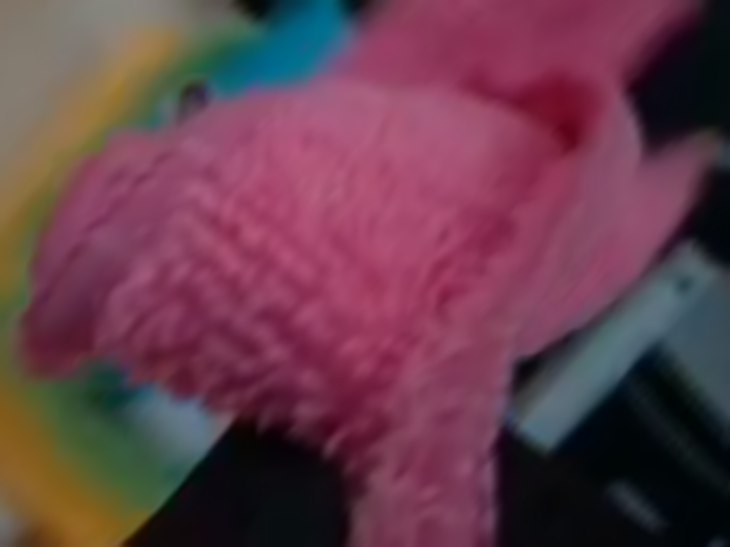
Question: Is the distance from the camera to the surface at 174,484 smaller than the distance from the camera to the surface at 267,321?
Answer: no

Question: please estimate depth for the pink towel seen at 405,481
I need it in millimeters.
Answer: approx. 80 mm

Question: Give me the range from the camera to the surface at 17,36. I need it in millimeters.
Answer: approx. 389 mm

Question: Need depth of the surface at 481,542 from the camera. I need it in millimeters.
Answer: approx. 69 mm

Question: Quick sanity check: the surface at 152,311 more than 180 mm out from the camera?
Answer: no

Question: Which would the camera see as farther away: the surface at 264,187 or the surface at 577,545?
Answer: the surface at 264,187

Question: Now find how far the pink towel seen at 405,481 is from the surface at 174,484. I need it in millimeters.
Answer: approx. 240 mm

